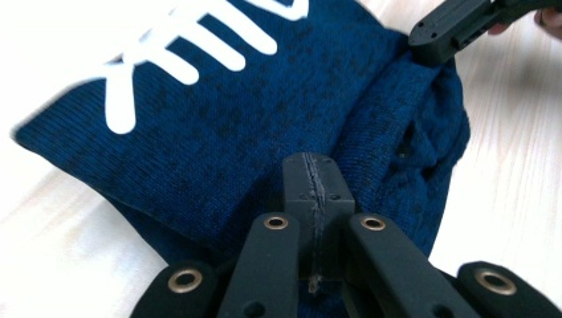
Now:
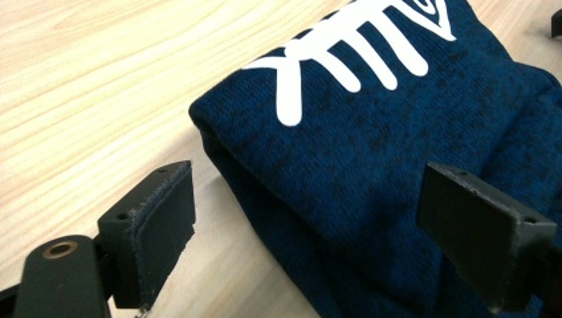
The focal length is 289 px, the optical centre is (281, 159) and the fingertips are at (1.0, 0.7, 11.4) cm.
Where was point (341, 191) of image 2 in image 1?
[186, 186]
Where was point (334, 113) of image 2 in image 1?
[172, 109]
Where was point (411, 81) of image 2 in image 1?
[262, 58]
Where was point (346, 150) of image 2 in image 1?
[189, 144]
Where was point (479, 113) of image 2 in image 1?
[328, 83]
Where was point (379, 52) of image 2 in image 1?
[223, 37]
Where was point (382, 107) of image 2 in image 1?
[227, 91]
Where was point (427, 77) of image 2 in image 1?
[277, 54]
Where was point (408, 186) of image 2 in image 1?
[267, 161]
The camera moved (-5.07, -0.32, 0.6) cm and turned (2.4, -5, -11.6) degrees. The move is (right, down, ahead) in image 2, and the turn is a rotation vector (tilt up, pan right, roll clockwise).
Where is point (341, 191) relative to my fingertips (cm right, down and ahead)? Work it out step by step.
Match in image 1: (186, 186)
Lens distortion: small
Without the rotation = (186, 186) rotated by (-2.4, 5, 11.6) degrees = (208, 181)
Parallax in x = 208 - 341 = -133 px
Pixels from centre = 208 - 281 = -73 px
Depth = (focal length * move right - pixels from centre * move ahead) / parallax = (289 * (-5.07) - (-73) * 0.6) / (-133) = (-1465.23 - (-43.8)) / (-133) = -1421.43 / (-133) = 10.7 cm
Right of the camera = (x - centre x) * depth / focal length = (341 - 281) * 10.7 / 289 = 2.2 cm
Down from the camera = (y - centre y) * depth / focal length = (191 - 159) * 10.7 / 289 = 1.2 cm
From the fingertips = (right, down, depth) - fingertips = (2.2, 1.2, 10.7) - (1.0, 0.7, 11.4) = (1.2, 0.5, -0.7) cm
Would the fingertips close on that exact spot? yes
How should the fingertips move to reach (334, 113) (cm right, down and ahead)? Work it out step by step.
Match in image 1: (172, 109)
Lens distortion: small
Without the rotation = (172, 109) rotated by (-2.4, 5, 11.6) degrees = (211, 105)
Parallax in x = 211 - 334 = -123 px
Pixels from centre = 211 - 281 = -70 px
Depth = (focal length * move right - pixels from centre * move ahead) / parallax = (289 * (-5.07) - (-70) * 0.6) / (-123) = (-1465.23 - (-42)) / (-123) = -1423.23 / (-123) = 11.6 cm
Right of the camera = (x - centre x) * depth / focal length = (334 - 281) * 11.6 / 289 = 2.1 cm
Down from the camera = (y - centre y) * depth / focal length = (113 - 159) * 11.6 / 289 = -1.8 cm
From the fingertips = (right, down, depth) - fingertips = (2.1, -1.8, 11.6) - (1.0, 0.7, 11.4) = (1.1, -2.5, 0.2) cm
Would the fingertips close on that exact spot? no
